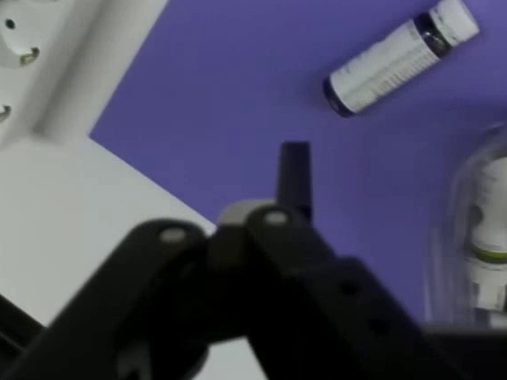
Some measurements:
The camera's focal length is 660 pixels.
What does the vial at (424, 39) measure across? Reply in plain English.
To fit around the vial at (424, 39), the fingers should spread 0.9 inches.
Could you tell me how long the vial at (424, 39) is in the real world? Reply in plain English.
The maximum extent of the vial at (424, 39) is roughly 3.2 inches.
What distance is the vial at (424, 39) from the camera at? Reply in plain English.
From the lens, the vial at (424, 39) is about 12.1 inches away.
